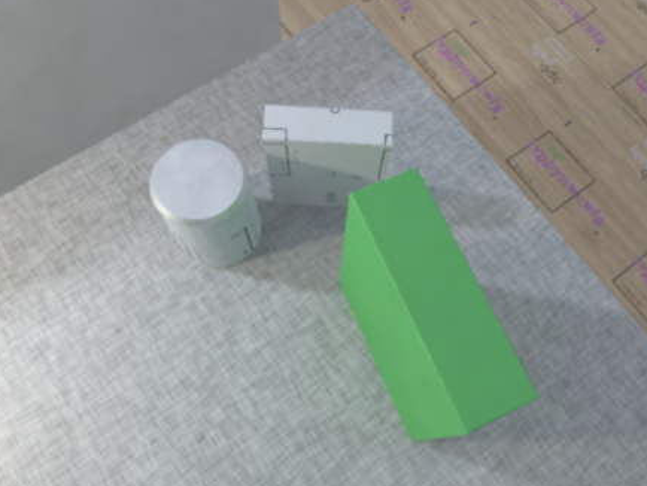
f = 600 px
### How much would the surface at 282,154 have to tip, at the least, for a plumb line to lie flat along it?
0 degrees

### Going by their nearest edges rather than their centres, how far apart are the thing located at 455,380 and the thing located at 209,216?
3.3in

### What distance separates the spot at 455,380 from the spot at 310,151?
8.7in

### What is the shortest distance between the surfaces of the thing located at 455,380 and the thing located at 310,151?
2.2in

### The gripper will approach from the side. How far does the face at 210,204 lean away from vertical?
90 degrees

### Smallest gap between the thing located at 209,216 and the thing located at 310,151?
0.7in

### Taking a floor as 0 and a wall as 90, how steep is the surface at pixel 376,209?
0 degrees

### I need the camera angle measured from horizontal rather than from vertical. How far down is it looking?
71 degrees

